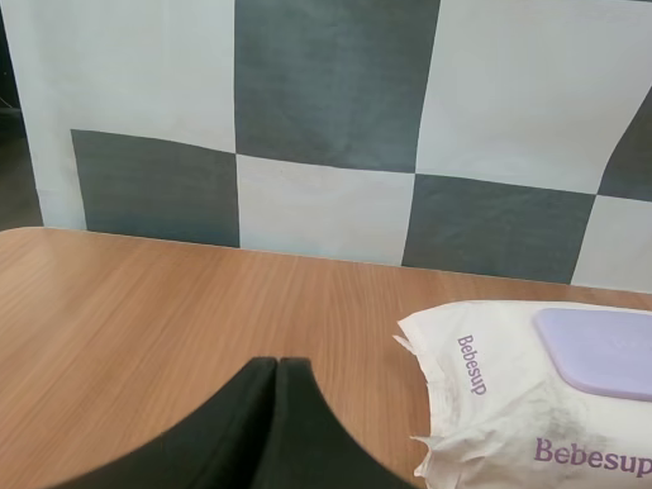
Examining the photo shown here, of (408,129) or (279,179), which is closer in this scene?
(408,129)

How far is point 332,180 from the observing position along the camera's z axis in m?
0.43

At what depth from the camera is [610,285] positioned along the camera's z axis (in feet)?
1.46

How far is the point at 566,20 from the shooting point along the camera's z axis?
339mm

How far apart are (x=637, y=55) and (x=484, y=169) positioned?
13.3 cm

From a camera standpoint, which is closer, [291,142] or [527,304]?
[527,304]

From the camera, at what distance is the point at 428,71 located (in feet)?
1.26

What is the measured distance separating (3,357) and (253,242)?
0.721 ft

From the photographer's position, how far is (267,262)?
46.1cm

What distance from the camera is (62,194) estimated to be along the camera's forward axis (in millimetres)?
477

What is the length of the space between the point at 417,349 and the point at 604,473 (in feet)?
0.39

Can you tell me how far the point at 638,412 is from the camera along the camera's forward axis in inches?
8.63

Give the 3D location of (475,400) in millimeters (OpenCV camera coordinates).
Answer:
(76, 79, 247)

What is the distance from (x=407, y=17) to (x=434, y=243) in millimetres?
192

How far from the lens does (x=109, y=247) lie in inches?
18.32

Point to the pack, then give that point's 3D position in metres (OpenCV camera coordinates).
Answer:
(565, 452), at (0.105, 0.091, 0.212)

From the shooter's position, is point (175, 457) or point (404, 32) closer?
point (175, 457)

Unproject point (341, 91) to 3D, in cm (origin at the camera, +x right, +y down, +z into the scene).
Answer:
(1.2, -12.3, 39.7)
